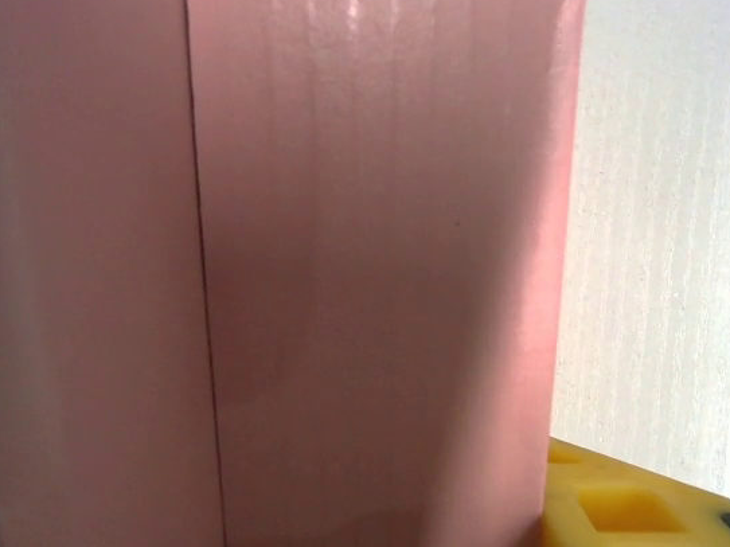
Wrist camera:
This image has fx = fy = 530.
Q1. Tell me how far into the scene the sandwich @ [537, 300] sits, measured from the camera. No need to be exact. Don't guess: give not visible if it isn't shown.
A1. not visible

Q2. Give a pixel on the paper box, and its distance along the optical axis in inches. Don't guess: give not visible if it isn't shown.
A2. [358, 260], 2 inches

